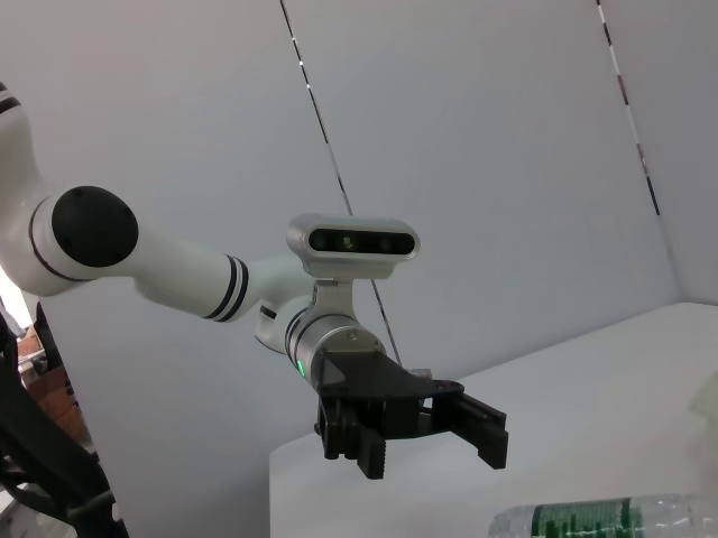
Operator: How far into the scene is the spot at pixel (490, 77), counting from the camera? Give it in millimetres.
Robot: approximately 919 millimetres
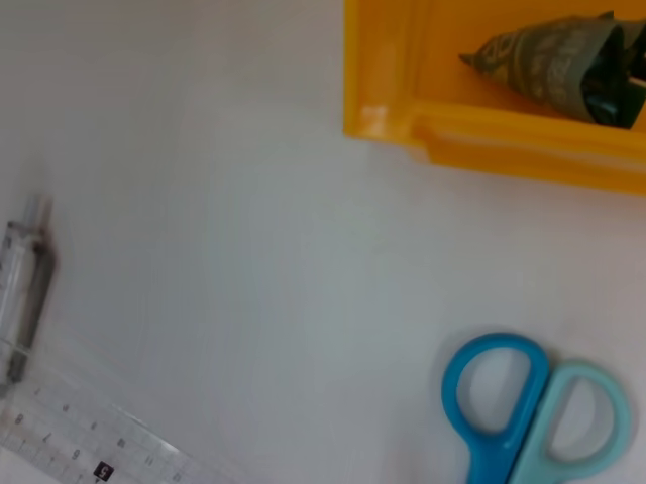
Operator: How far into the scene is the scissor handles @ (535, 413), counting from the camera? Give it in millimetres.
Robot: approximately 176 millimetres
